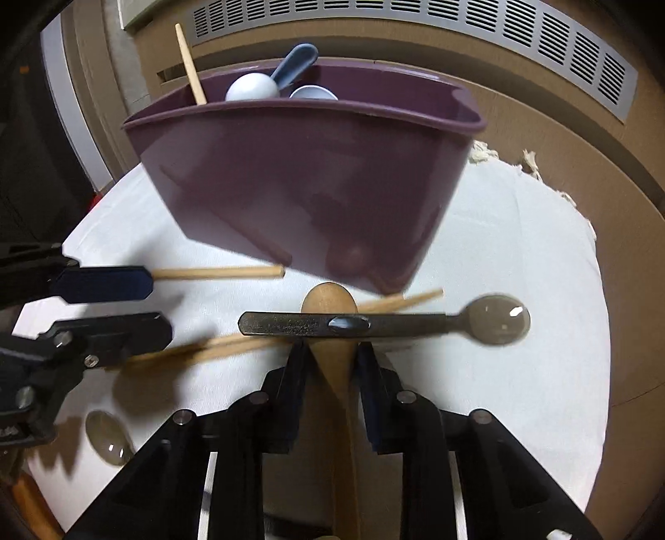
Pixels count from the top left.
Input: Point to the caddy.
Output: (307, 187)
Input: How far does the camera sit from the point at (343, 299)? Tell me briefly.
Output: Estimated at 13.0 centimeters.
Input: Looking at this photo, what's the depth of the point at (361, 371)? Tell me briefly.
Output: Depth: 9.9 centimeters.
